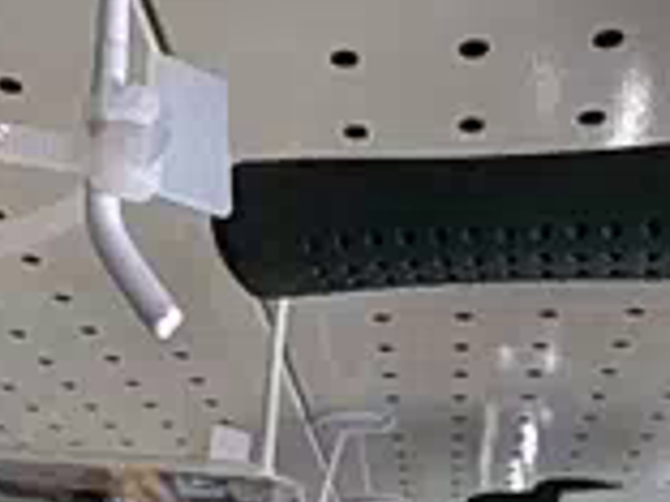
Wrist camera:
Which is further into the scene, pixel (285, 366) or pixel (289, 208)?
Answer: It would be pixel (285, 366).
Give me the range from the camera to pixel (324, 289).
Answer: The camera is 14.0 cm from pixel (324, 289).
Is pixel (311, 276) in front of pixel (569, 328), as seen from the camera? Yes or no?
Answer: yes
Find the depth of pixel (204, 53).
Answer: Depth: 21.4 cm.
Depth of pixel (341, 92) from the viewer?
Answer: Depth: 22.8 cm.
